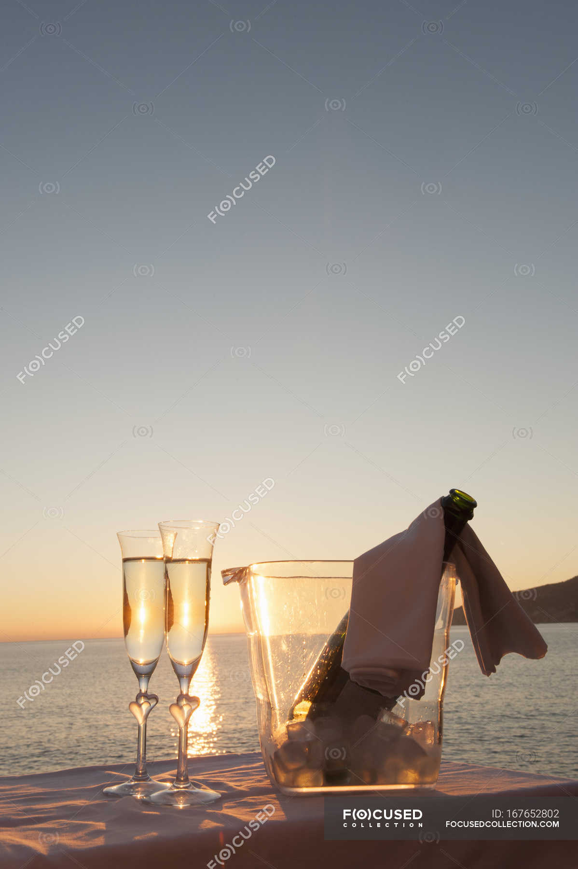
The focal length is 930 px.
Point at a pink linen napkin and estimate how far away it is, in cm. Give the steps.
Pixel: (414, 604)
Edge pixels: (348, 623), (509, 592)
Apparent span = √((509 − 348)² + (623 − 592)²) = 164 px
Physical span ≈ 13.4 cm
Distance = focal length × physical span ÷ apparent span = 930 × 13.4 ÷ 164 = 76.0 cm
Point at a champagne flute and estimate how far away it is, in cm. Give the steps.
Pixel: (185, 637)
Edge pixels: (182, 806), (187, 520)
Apparent span = √((187 − 182)² + (806 − 520)²) = 286 px
Physical span ≈ 24.4 cm
Distance = focal length × physical span ÷ apparent span = 930 × 24.4 ÷ 286 = 79.3 cm
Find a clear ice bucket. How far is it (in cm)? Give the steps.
Pixel: (349, 730)
Edge pixels: (258, 563), (397, 787)
Apparent span = √((397 − 258)² + (787 − 563)²) = 264 px
Physical span ≈ 22.1 cm
Distance = focal length × physical span ÷ apparent span = 930 × 22.1 ÷ 264 = 77.9 cm
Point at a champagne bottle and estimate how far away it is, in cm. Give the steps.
Pixel: (327, 665)
Edge pixels: (313, 718), (470, 495)
Apparent span = √((470 − 313)² + (718 − 495)²) = 273 px
Physical span ≈ 22.8 cm
Distance = focal length × physical span ÷ apparent span = 930 × 22.8 ÷ 273 = 77.7 cm
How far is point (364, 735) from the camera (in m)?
0.745
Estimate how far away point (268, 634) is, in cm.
80.8
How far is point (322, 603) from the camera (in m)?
0.802
